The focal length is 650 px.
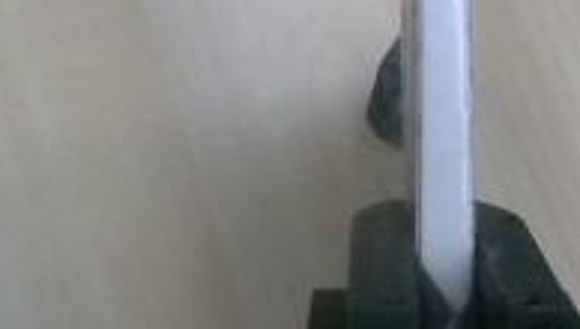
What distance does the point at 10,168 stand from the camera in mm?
252

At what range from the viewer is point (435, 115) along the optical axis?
3.56 inches

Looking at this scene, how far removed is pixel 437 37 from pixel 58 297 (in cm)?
19.4

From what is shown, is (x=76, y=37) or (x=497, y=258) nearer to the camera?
(x=497, y=258)

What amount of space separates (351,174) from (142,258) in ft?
0.288

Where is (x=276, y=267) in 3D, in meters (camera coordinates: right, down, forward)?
(-0.005, 0.040, 0.254)

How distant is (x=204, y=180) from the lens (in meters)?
0.258

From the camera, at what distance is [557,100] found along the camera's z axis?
29.3 cm

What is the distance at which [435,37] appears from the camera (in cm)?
9.2

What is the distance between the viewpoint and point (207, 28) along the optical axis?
27.6 cm

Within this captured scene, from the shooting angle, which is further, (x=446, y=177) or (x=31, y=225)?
(x=31, y=225)

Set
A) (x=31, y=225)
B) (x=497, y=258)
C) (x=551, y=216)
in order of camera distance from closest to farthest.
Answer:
(x=497, y=258)
(x=31, y=225)
(x=551, y=216)

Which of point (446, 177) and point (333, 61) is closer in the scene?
point (446, 177)

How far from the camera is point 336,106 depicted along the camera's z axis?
27.6 cm

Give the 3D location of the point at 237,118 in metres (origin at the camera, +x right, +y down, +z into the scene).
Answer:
(-0.020, -0.018, 0.267)

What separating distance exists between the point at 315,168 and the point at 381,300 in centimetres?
19.0

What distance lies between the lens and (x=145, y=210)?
0.253 metres

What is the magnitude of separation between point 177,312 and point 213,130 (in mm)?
72

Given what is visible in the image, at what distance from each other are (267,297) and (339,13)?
126mm

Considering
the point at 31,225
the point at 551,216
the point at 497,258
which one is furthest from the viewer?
the point at 551,216

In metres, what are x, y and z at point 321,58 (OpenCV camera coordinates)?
(0.014, -0.045, 0.280)

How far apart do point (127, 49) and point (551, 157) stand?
0.187 meters

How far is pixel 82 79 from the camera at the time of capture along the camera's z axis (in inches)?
10.39
